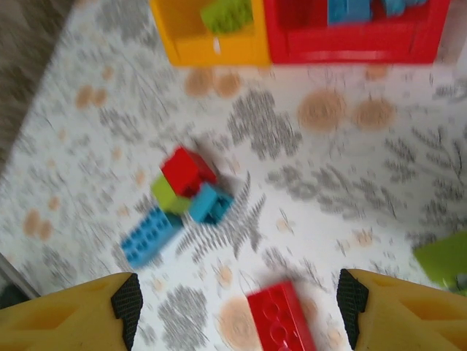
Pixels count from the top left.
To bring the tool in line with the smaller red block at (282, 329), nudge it right.
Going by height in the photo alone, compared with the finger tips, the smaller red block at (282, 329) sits lower.
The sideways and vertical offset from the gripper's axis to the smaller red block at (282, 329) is 33 millimeters right and 112 millimeters down.
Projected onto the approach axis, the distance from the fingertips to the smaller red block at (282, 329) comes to 66 millimeters.
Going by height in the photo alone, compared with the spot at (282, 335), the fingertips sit higher.
